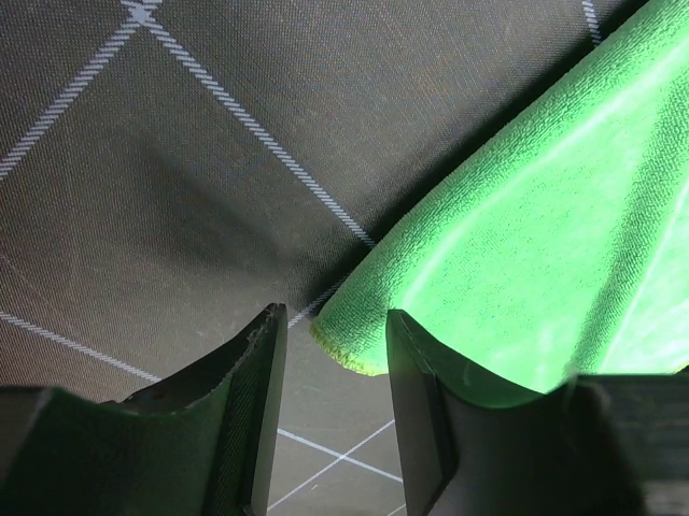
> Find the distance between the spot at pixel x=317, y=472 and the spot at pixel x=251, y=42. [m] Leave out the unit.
0.239
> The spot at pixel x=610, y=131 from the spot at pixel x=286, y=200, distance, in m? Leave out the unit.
0.122
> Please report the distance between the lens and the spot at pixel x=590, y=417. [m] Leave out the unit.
0.034
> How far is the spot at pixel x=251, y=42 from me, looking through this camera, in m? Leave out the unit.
0.114
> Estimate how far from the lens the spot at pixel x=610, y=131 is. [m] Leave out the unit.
0.155
